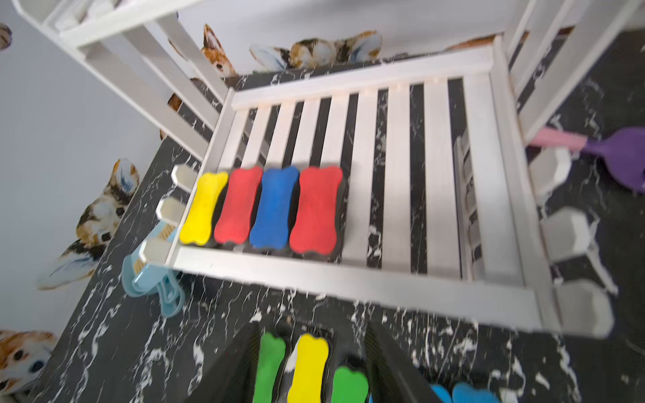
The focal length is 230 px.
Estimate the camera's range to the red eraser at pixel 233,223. about 20.3 centimetres
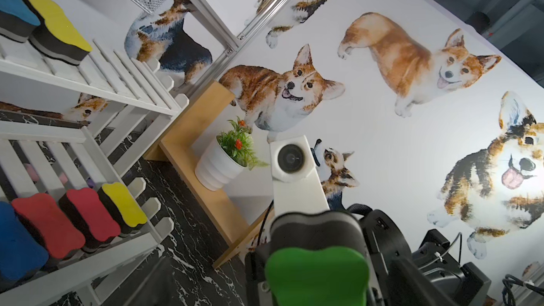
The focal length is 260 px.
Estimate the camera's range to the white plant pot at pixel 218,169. about 72.4 centimetres
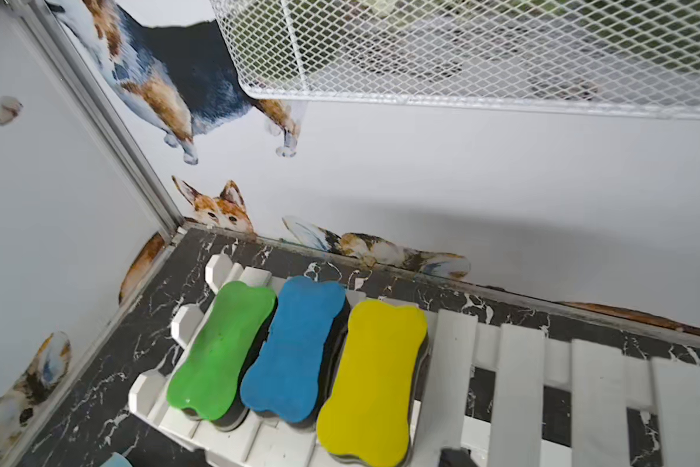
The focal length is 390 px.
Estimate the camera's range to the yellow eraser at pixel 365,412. about 16.8 centimetres
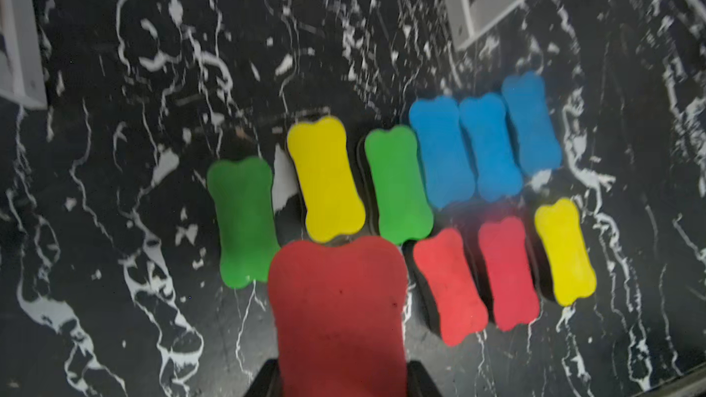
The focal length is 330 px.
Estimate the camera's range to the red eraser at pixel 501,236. about 23.5 centimetres
